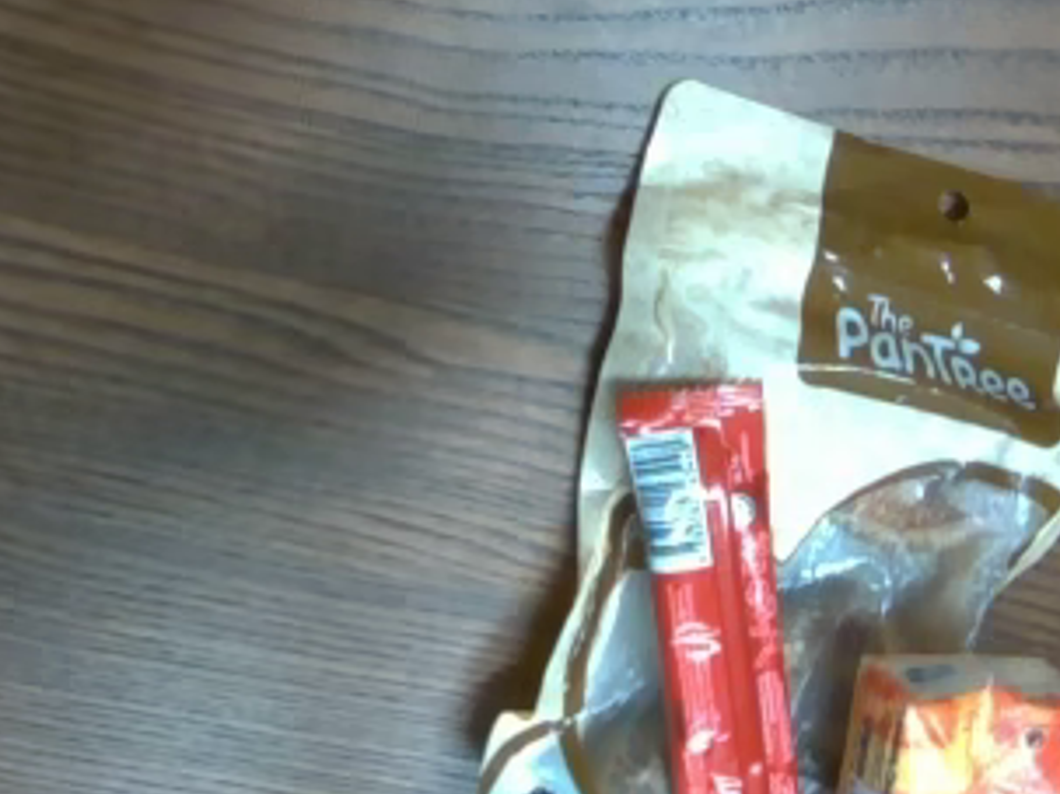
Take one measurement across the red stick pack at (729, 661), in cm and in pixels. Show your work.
Physical size ≈ 2.8 cm
Edges: (664, 668), (783, 657)
Size in pixels = √((783 - 664)² + (668 - 657)²) = 120 px
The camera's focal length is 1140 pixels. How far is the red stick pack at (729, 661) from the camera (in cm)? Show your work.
Depth = focal length × physical size / size in pixels = 1140 × 2.8 / 120 = 26.6 cm
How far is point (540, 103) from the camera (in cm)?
26.8
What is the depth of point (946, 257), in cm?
27.4
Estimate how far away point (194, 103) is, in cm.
25.9
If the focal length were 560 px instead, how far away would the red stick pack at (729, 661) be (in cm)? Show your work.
Depth = focal length × physical size / size in pixels = 560 × 2.8 / 120 = 13.1 cm
